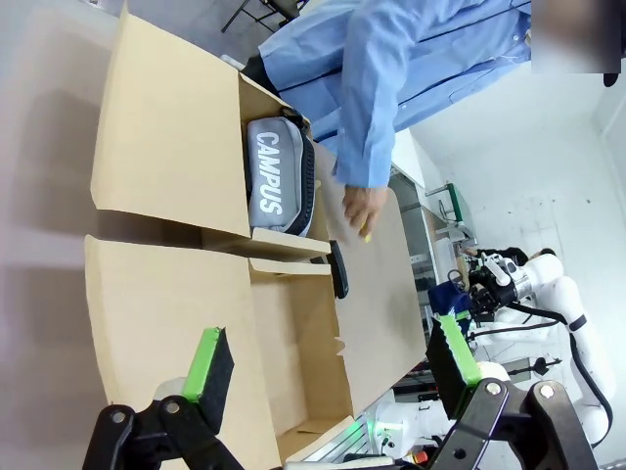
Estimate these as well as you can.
**Question:** What's the length of the vector from the spot at 604,264 to the grey pouch at pixel 275,180?
a: 45.1 centimetres
b: 332.0 centimetres
c: 87.8 centimetres
d: 170.7 centimetres
**Answer:** b

**Question:** What's the length of the vector from the spot at 455,137 to the spot at 572,164?
a: 243.7 centimetres
b: 122.2 centimetres
**Answer:** b

**Question:** What's the length of the vector from the spot at 474,416 to the spot at 298,298?
a: 78.3 centimetres
b: 49.7 centimetres
c: 31.5 centimetres
**Answer:** b

**Question:** What's the length of the vector from the spot at 20,115 to the spot at 419,412?
a: 235.7 centimetres
b: 111.6 centimetres
**Answer:** b

